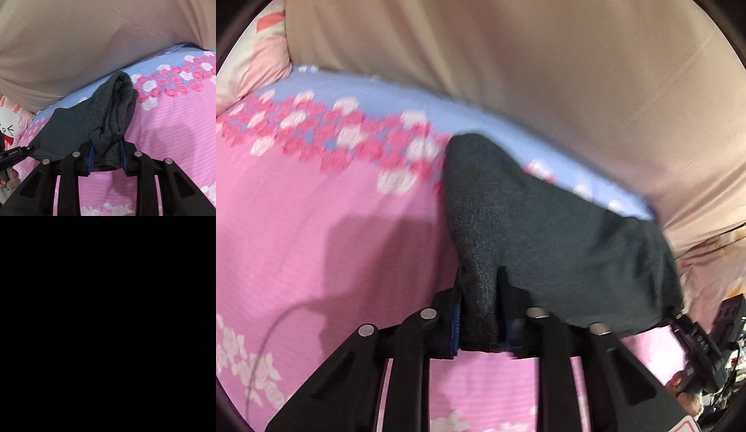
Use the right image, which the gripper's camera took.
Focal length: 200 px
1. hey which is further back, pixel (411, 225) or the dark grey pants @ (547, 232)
The dark grey pants @ (547, 232)
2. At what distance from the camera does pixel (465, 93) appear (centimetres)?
28.1 centimetres
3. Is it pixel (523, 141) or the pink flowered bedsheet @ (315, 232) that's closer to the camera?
The pink flowered bedsheet @ (315, 232)
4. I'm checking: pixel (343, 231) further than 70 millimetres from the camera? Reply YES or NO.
YES
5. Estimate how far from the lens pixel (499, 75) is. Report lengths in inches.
9.0 inches
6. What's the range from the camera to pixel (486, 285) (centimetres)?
10.5 centimetres
